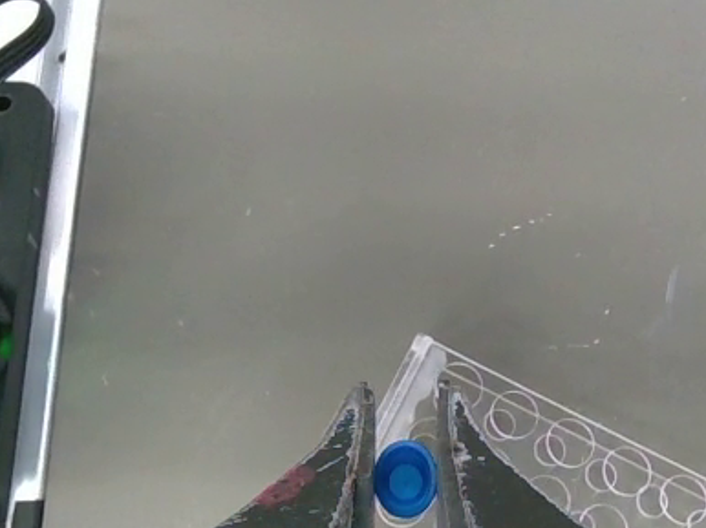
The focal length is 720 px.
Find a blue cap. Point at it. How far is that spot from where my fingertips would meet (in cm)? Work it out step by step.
Where the fingertips would meet: pixel (413, 406), depth ≈ 14.9 cm
Blue cap: pixel (405, 468), depth ≈ 12.3 cm
Ahead = object depth - fingertip depth = 12.3 - 14.9 = -2.6 cm
Right of the fingertips ≈ -0.1 cm
Down from the fingertips ≈ 0.7 cm
Total distance = √(ahead² + right² + down²) = √((-2.6)² + (-0.1)² + 0.7²) = 2.7 cm
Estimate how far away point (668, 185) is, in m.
0.28
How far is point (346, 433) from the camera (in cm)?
11.6
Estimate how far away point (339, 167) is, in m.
0.27
